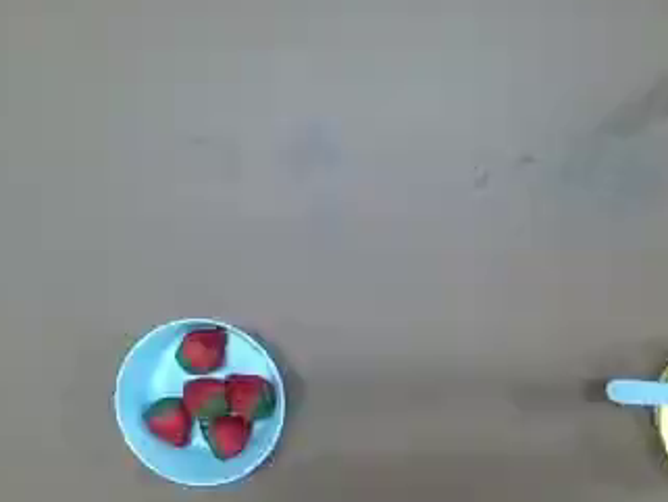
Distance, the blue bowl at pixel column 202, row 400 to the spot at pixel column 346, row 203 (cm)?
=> I'd say 17.6cm.
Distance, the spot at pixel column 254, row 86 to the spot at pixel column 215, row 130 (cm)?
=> I'd say 4.2cm.
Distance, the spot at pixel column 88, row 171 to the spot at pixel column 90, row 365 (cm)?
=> I'd say 14.4cm.
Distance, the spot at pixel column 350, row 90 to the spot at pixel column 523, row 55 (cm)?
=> I'd say 12.6cm.
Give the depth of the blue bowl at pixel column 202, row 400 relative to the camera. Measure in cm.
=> It's roughly 56.3cm from the lens.
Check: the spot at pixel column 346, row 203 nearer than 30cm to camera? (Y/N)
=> N
